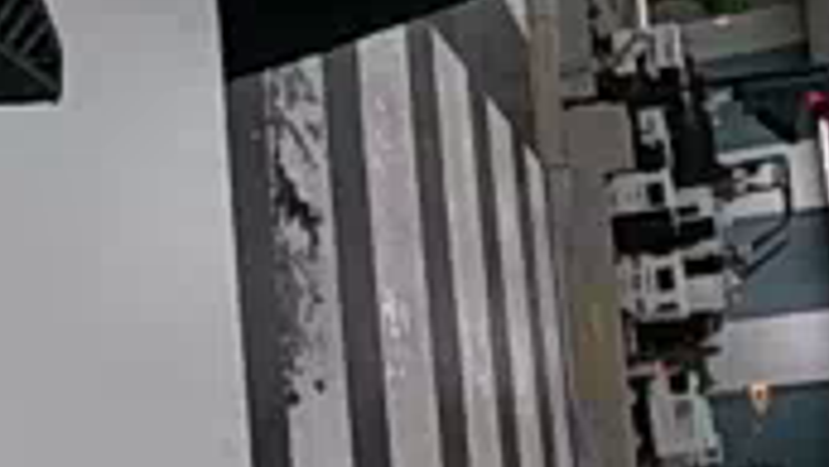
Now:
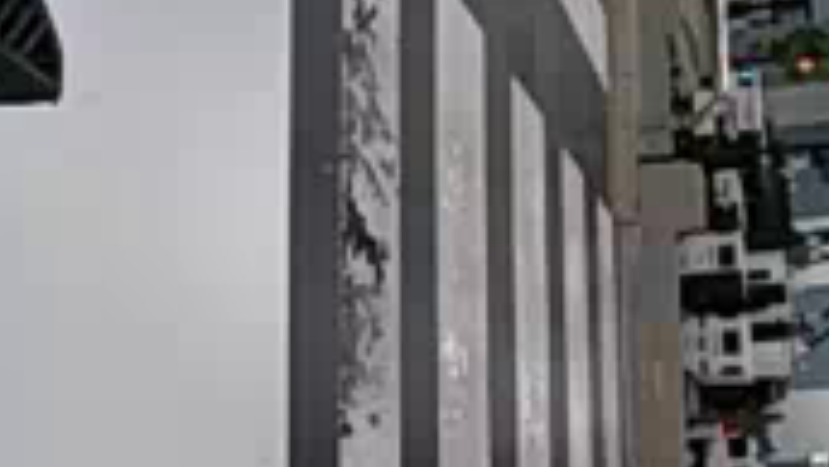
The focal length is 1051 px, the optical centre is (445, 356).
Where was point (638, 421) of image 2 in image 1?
[580, 364]
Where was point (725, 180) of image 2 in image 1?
[649, 118]
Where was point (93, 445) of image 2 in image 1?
[60, 454]
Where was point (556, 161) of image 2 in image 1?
[481, 110]
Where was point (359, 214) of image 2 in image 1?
[288, 179]
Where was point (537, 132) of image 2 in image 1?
[461, 83]
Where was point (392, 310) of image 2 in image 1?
[330, 274]
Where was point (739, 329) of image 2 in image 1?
[672, 266]
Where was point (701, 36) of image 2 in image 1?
out of view
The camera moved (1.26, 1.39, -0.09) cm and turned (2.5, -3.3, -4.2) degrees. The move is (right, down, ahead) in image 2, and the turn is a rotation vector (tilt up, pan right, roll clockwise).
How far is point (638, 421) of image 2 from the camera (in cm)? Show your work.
In image 1: (580, 364)
Lens distortion: small
With the camera's turn undone = (580, 364) rotated by (-2.5, 3.3, 4.2) degrees = (640, 422)
Disparity in x = 640 - 638 = 2 px, too small to triangulate
Depth ~ 699.4 cm
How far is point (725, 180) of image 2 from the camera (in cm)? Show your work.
In image 1: (649, 118)
Lens distortion: small
With the camera's turn undone = (649, 118) rotated by (-2.5, 3.3, 4.2) degrees = (726, 181)
Disparity in x = 726 - 725 = 1 px, too small to triangulate
Depth ~ 905.7 cm
